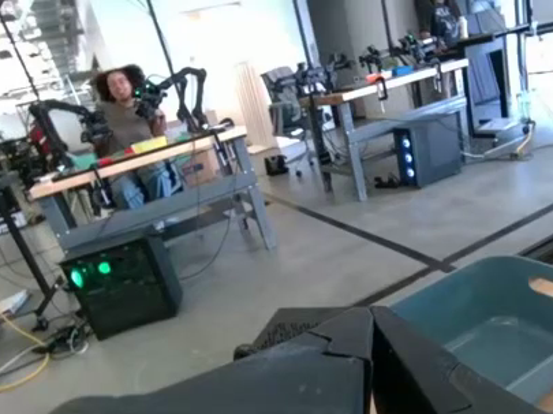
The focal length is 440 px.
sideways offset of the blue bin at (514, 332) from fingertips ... right: 14.4 centimeters
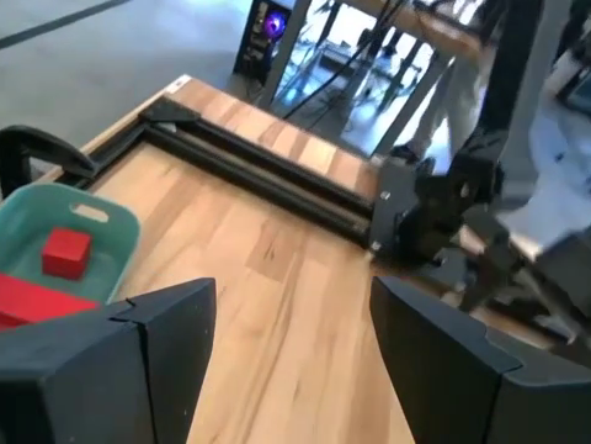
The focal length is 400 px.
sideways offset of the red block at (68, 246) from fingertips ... left: 16.7 centimeters
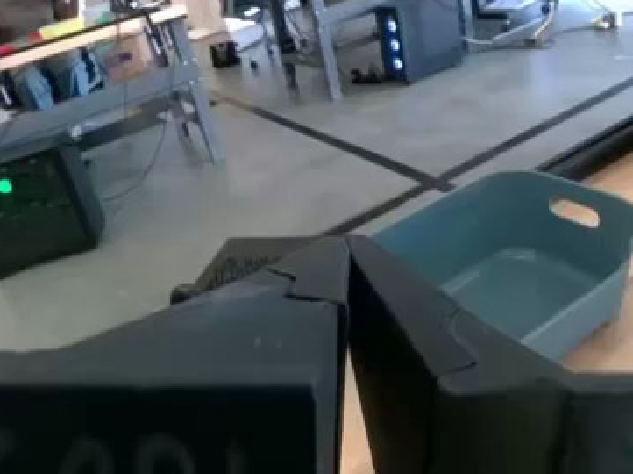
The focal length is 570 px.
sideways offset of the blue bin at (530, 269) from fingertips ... right: 14.4 centimeters
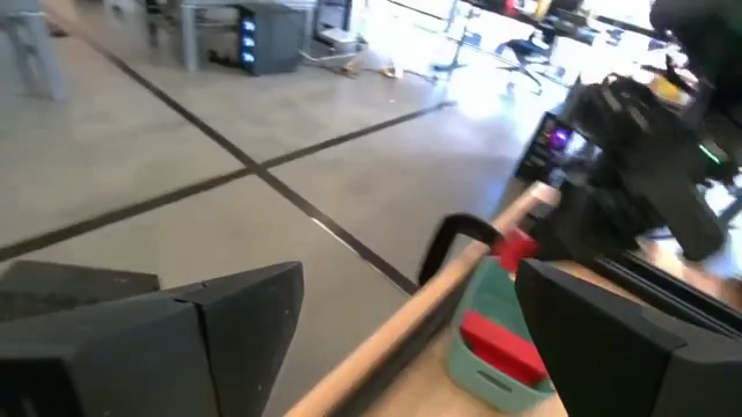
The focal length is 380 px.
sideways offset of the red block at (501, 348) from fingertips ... right: 11.2 centimeters
